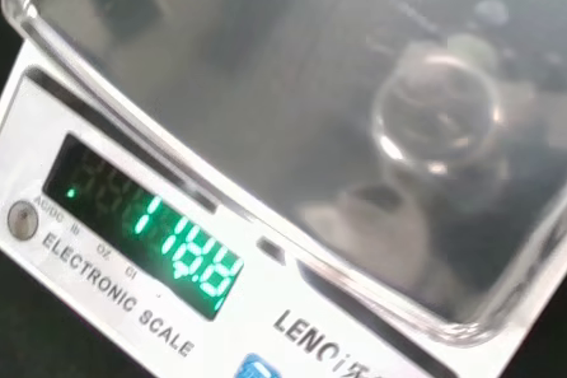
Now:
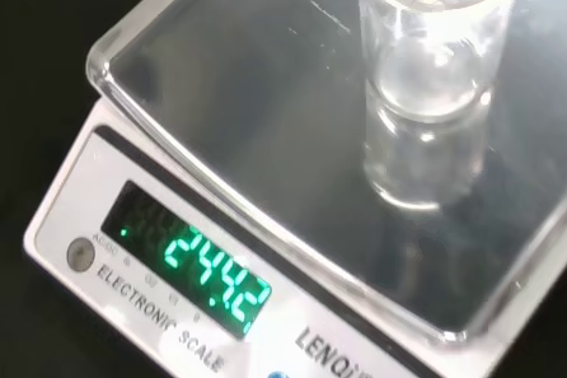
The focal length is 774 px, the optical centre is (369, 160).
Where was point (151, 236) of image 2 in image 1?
[103, 197]
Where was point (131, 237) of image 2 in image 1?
[80, 199]
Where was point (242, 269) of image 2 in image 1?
[209, 237]
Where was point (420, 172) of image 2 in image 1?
[418, 120]
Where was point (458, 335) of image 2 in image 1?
[467, 327]
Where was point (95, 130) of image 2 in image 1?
[27, 74]
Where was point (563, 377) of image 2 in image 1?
out of view
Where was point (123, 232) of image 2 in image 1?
[71, 193]
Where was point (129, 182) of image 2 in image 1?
[69, 135]
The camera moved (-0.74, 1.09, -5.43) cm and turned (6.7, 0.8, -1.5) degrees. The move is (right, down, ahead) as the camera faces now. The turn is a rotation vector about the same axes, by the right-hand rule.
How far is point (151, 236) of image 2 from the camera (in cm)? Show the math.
In image 1: (103, 197)
Lens distortion: small
Corrected for the turn = (103, 197) rotated by (-6.7, -0.8, 1.5) degrees = (85, 282)
Shift in x = 85 − 151 = -66 px
Pixels from centre = 85 − 369 = -284 px
Depth = (focal length × move right − pixels from centre × move ahead) / shift = (774 × (-0.74) − (-284) × (-5.43)) / (-66) = (-572.76 − 1542.12) / (-66) = -2114.88 / (-66) = 32.0 cm
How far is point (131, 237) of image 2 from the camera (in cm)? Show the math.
In image 1: (80, 199)
Lens distortion: small
Corrected for the turn = (80, 199) rotated by (-6.7, -0.8, 1.5) degrees = (62, 283)
Shift in x = 62 − 131 = -69 px
Pixels from centre = 62 − 369 = -307 px
Depth = (focal length × move right − pixels from centre × move ahead) / shift = (774 × (-0.74) − (-307) × (-5.43)) / (-69) = (-572.76 − 1667.01) / (-69) = -2239.77 / (-69) = 32.5 cm
